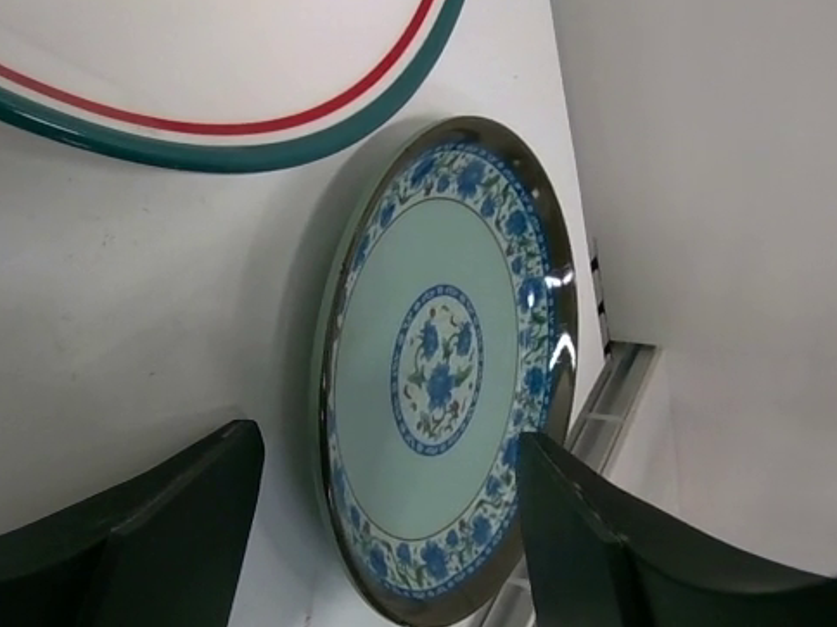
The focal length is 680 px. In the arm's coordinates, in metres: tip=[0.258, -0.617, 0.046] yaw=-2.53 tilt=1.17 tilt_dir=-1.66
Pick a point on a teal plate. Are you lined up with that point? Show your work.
Teal plate: at (436, 367)
Going straight down, the gripper lands at: (294, 426)
Gap right in the image ≈ 0.058 m
Gap up in the image ≈ 0.009 m
Image right, in the arm's axes = (cos(yaw), sin(yaw)) = (cos(-2.53), sin(-2.53)) = (-0.819, -0.574)
Image up, in the arm's axes = (-sin(yaw), cos(yaw)) = (0.574, -0.819)
Move = gap right × image right + gap up × image up = 0.058 × (-0.819, -0.574) + 0.009 × (0.574, -0.819) = (-0.042, -0.041) m
Goal = tip + move = (0.258, -0.617) + (-0.042, -0.041) = (0.216, -0.658) m
Distance to move = √((-0.042)² + (-0.041)²) = 0.059 m
Lined up (within 0.02 m)? 0.059 ≥ 0.02, so no
